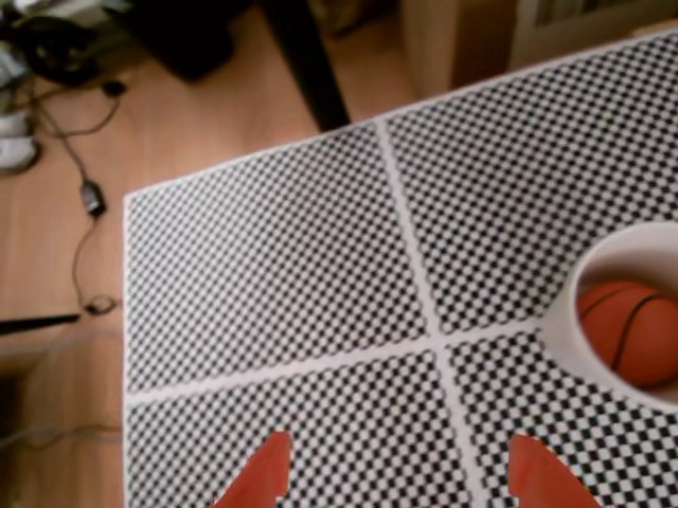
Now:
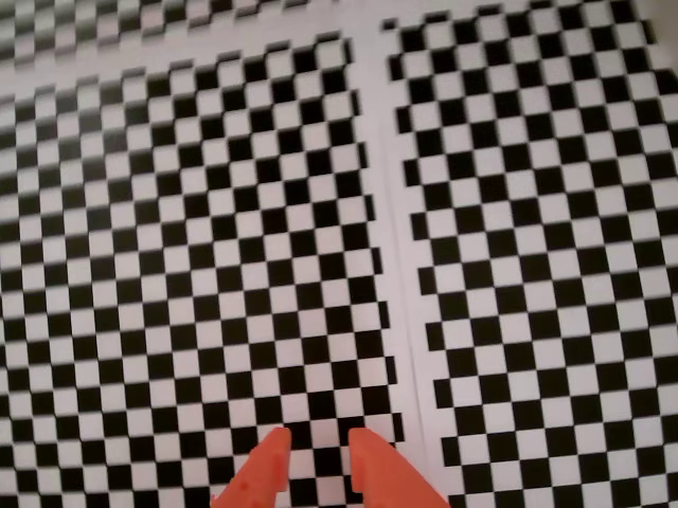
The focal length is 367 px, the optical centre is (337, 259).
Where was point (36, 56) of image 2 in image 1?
[322, 353]
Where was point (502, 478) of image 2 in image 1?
out of view
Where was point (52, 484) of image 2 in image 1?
out of view
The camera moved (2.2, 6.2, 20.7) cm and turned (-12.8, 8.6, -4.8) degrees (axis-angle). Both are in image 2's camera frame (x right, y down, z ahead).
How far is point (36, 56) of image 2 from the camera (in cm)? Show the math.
Same point in image 1: (322, 353)
Lens distortion: small
With the camera's turn undone = (322, 353) rotated by (12.8, -8.6, 4.8) degrees = (263, 266)
Shift in x = 263 − 36 = 227 px
Pixels from centre = 263 − 337 = -74 px
Depth = (focal length × move right − pixels from centre × move ahead) ÷ shift = (367 × 2.2 − (-74) × 20.7) ÷ 227 = (807.4 − (-1531.8)) ÷ 227 = 2339.2 ÷ 227 = 10.3 cm
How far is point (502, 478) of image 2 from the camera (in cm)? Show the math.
Same point in image 1: out of view, so can't triangulate
Estimated depth ≈ 9.5 cm
